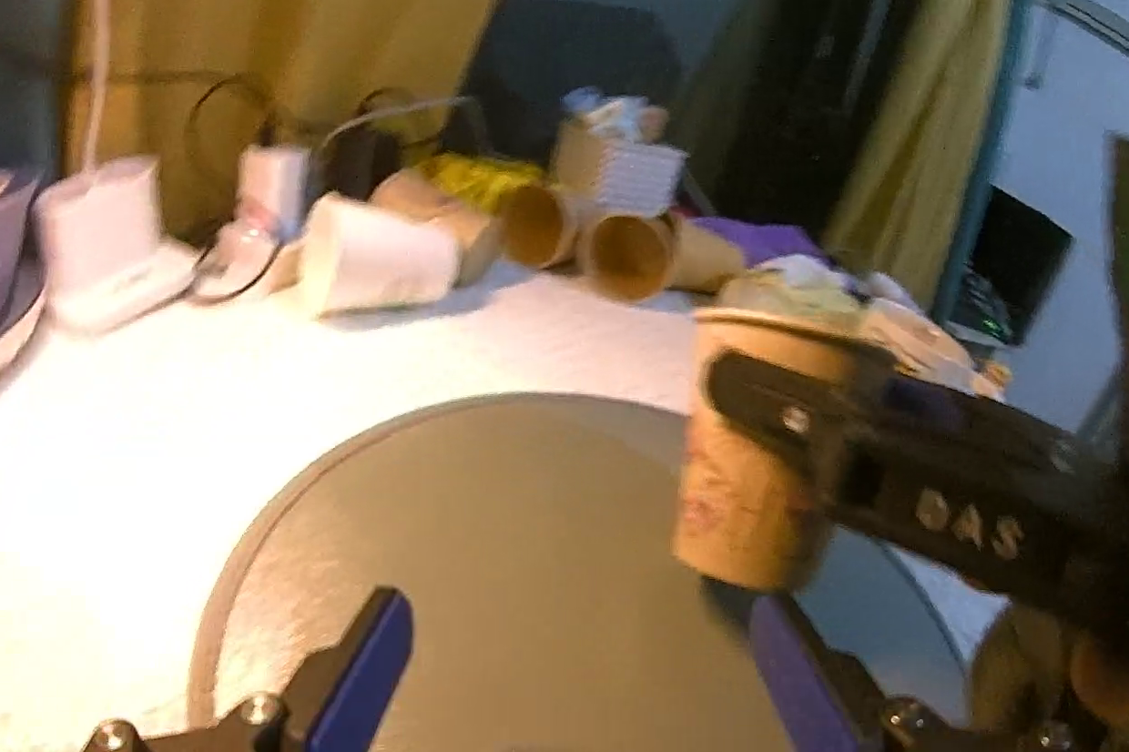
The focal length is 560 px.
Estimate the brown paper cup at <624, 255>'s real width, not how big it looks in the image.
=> 75 millimeters
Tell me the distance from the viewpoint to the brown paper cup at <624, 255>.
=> 441 millimeters
